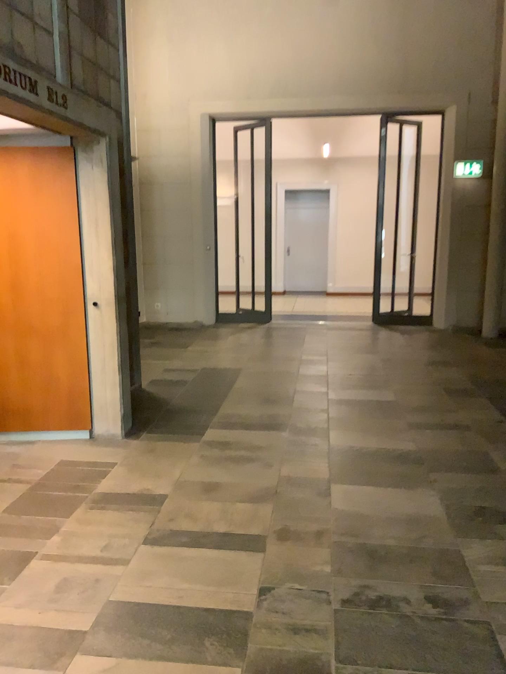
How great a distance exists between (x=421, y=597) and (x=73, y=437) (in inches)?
104

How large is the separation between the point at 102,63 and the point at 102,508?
133 inches

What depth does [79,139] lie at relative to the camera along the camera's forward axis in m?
3.62

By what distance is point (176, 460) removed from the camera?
362 cm

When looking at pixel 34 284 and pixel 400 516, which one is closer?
pixel 400 516

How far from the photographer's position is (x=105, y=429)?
13.2 feet

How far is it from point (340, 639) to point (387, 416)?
2.47m

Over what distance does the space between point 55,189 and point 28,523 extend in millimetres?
2120

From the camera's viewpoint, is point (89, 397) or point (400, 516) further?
point (89, 397)

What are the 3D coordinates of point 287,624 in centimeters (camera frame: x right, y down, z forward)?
(13, 110, 210)

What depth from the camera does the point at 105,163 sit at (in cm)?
371

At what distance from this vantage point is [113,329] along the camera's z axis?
3.92 meters

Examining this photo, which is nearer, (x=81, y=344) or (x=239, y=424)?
(x=81, y=344)

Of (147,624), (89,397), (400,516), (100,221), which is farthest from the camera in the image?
(89,397)

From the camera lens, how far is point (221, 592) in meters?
2.29

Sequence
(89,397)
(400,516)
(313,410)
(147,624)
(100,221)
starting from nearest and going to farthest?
(147,624), (400,516), (100,221), (89,397), (313,410)

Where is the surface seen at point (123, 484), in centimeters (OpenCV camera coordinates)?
(-75, 90, 328)

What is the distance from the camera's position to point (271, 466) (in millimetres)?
3510

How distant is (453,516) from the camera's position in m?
2.87

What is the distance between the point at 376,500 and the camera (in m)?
3.04

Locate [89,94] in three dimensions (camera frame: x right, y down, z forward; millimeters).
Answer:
(-1153, -1670, 3992)

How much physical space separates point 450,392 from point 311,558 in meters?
2.84

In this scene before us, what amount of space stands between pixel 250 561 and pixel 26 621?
0.93 meters
